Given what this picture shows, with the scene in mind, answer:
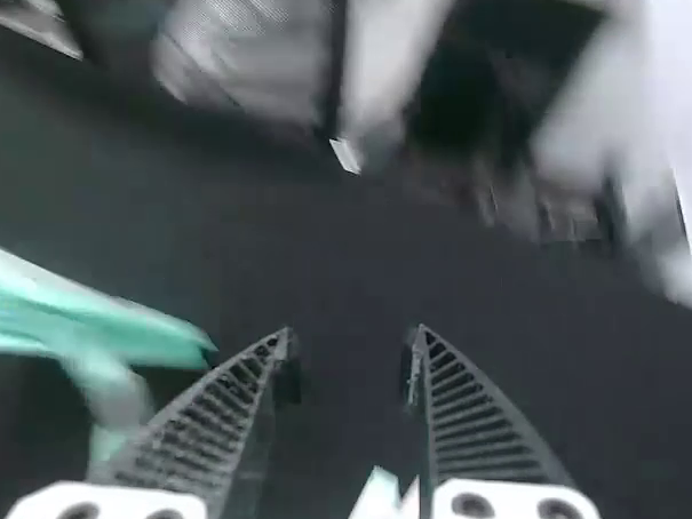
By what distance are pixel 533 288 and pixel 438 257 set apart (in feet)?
0.240

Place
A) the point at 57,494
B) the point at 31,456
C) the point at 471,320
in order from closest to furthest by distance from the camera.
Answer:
the point at 57,494, the point at 31,456, the point at 471,320

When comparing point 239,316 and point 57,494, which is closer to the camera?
point 57,494

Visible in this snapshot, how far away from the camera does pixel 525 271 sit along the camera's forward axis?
0.398 m

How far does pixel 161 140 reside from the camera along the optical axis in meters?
0.442

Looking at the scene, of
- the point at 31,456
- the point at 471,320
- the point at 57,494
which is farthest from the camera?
the point at 471,320

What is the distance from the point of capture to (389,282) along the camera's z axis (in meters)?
0.379

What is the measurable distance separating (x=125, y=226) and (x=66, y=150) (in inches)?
3.96

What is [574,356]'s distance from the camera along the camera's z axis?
14.13 inches

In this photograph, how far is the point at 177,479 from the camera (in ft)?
0.269

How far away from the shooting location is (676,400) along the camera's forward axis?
348 millimetres

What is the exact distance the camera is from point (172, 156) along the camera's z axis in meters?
0.432

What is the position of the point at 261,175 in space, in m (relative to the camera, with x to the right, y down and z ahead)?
(-0.070, -0.070, 0.429)

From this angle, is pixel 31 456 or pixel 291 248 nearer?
pixel 31 456

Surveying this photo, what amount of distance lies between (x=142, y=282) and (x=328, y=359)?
138mm

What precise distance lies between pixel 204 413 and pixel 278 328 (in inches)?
9.90

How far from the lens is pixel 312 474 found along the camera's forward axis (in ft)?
0.970

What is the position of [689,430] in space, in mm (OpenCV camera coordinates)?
(220, 109, 336)

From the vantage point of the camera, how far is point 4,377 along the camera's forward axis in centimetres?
30.8

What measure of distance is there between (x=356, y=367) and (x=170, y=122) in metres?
0.277

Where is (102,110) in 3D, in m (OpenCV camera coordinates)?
(-0.215, -0.132, 0.456)

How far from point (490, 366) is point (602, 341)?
8.8 cm
